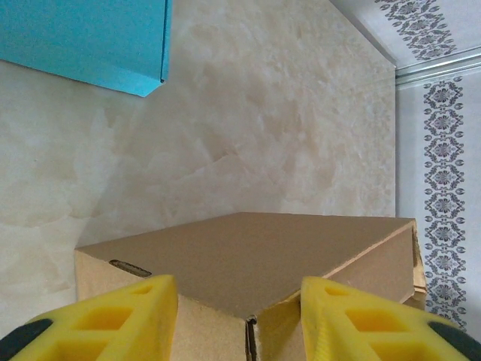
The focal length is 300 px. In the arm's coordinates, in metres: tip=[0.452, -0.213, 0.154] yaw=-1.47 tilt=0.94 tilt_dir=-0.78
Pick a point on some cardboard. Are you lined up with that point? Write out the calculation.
Cardboard: at (239, 266)
Where the gripper would land if it went straight down: (238, 290)
Gap right in the image ~ 0.022 m
Gap up in the image ~ 0.002 m
Image right, in the arm's axes = (cos(yaw), sin(yaw)) = (cos(-1.47), sin(-1.47)) = (0.101, -0.995)
Image up, in the arm's axes = (-sin(yaw), cos(yaw)) = (0.995, 0.101)
Move = gap right * image right + gap up * image up = 0.022 * (0.101, -0.995) + 0.002 * (0.995, 0.101) = (0.004, -0.022) m
Goal = tip + move = (0.452, -0.213) + (0.004, -0.022) = (0.456, -0.235) m
Length of the move = sqrt(0.004**2 + (-0.022)**2) = 0.022 m
Lined up (within 0.02 m)? 0.022 >= 0.02, so no
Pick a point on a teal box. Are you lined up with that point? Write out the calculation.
Teal box: at (109, 44)
Where the gripper would land if it went straight down: (238, 290)
Gap right in the image ~ -0.002 m
Gap up in the image ~ 0.121 m
Image right, in the arm's axes = (cos(yaw), sin(yaw)) = (cos(-1.47), sin(-1.47)) = (0.101, -0.995)
Image up, in the arm's axes = (-sin(yaw), cos(yaw)) = (0.995, 0.101)
Move = gap right * image right + gap up * image up = -0.002 * (0.101, -0.995) + 0.121 * (0.995, 0.101) = (0.120, 0.014) m
Goal = tip + move = (0.452, -0.213) + (0.120, 0.014) = (0.572, -0.199) m
Length of the move = sqrt(0.120**2 + 0.014**2) = 0.121 m
Lined up (within 0.02 m)? 0.121 >= 0.02, so no
